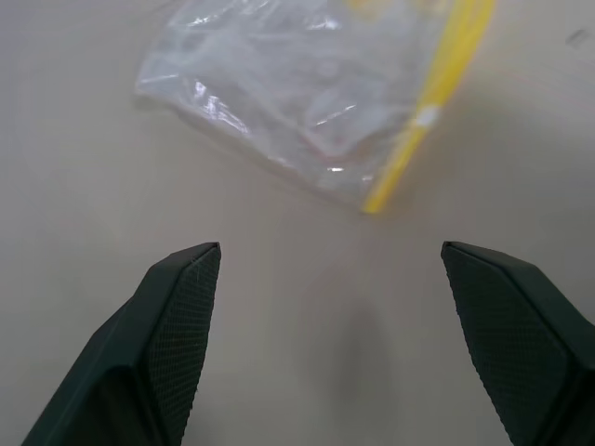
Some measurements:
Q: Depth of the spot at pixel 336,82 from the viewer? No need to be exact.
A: The camera is 180 millimeters from the spot at pixel 336,82.
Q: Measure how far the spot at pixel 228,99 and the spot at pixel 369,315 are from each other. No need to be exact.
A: I get 125 millimeters.
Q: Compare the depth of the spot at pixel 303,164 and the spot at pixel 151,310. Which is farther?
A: The farther one is the spot at pixel 303,164.
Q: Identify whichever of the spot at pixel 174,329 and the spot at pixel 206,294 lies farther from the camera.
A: The spot at pixel 206,294 is further.
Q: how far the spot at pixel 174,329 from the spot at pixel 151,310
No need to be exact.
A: Roughly 6 millimeters in a straight line.
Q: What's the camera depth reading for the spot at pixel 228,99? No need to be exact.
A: Looks like 182 millimeters.
